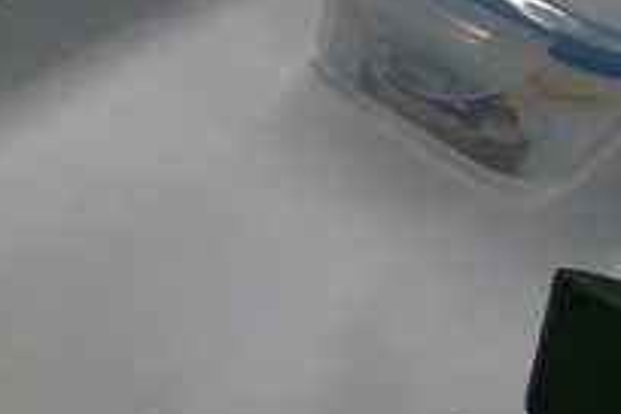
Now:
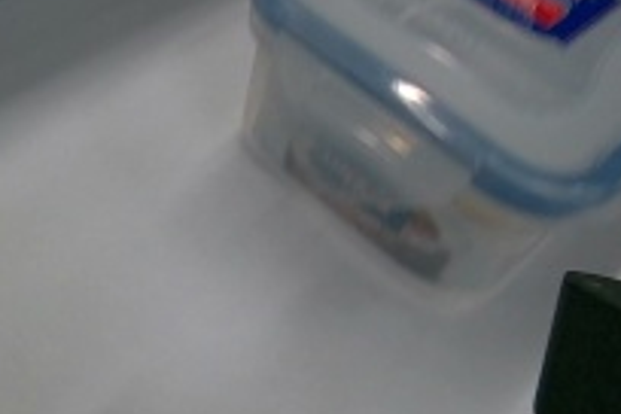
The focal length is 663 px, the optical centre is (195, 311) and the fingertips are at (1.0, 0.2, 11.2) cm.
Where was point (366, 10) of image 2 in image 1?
out of view
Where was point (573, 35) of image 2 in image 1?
out of view
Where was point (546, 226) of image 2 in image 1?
out of view
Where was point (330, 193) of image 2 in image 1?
[405, 101]
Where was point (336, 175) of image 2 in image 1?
[412, 79]
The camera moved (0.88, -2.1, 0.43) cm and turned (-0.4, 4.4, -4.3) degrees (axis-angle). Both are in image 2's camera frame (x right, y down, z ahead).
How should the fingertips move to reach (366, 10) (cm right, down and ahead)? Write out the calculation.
In image 1: out of view, so can't triangulate
Depth: about 14.1 cm
Right of the camera = (x - centre x) * depth / focal length = (366 - 195) * 14.1 / 663 = 3.6 cm
Down from the camera = (y - centre y) * depth / focal length = (10 - 311) * 14.1 / 663 = -6.4 cm
From the fingertips = (right, down, depth) - fingertips = (3.6, -6.4, 14.1) - (1.0, 0.2, 11.2) = (2.6, -6.6, 2.9) cm
Between the fingers? no
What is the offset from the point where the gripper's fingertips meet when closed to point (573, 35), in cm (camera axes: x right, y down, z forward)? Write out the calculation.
In image 1: out of view, so can't triangulate
Depth: about 14.5 cm
Right of the camera = (x - centre x) * depth / focal length = (573 - 195) * 14.5 / 663 = 8.3 cm
Down from the camera = (y - centre y) * depth / focal length = (35 - 311) * 14.5 / 663 = -6.0 cm
From the fingertips = (right, down, depth) - fingertips = (8.3, -6.0, 14.5) - (1.0, 0.2, 11.2) = (7.3, -6.2, 3.3) cm
Between the fingers? no
